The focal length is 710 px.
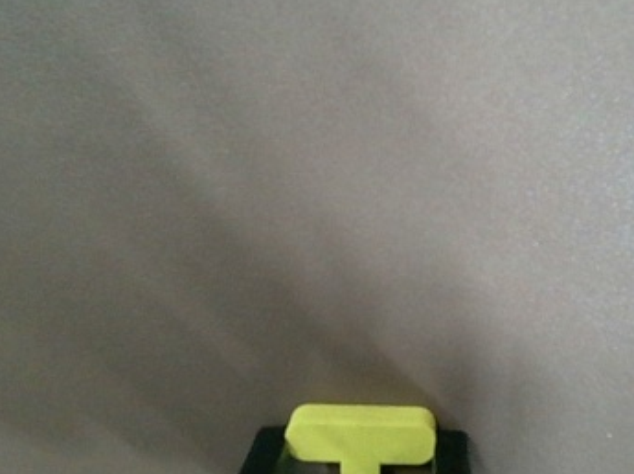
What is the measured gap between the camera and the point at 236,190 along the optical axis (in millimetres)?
148

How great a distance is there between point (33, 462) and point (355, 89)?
0.362 ft

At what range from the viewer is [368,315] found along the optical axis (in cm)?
15.0

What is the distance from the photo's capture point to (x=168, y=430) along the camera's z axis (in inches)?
6.40

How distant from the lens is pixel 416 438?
146mm

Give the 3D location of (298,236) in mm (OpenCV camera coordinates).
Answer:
(-3, 0, 148)

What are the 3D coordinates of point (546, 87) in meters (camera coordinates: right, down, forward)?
(0.045, -0.029, 0.134)

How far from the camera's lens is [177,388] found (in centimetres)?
16.0

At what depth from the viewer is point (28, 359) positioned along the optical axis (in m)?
0.164

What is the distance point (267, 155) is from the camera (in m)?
0.146

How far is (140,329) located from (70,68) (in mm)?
56

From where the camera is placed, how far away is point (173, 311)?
0.156 m

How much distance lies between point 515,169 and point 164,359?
0.278 ft

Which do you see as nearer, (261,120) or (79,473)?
(261,120)

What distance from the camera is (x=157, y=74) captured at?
0.477 feet

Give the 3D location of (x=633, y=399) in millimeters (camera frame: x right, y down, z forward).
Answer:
(67, 35, 145)

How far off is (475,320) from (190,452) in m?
0.070

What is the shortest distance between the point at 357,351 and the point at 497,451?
0.038 meters

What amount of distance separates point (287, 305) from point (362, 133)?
4.0 centimetres

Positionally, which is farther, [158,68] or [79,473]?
[79,473]
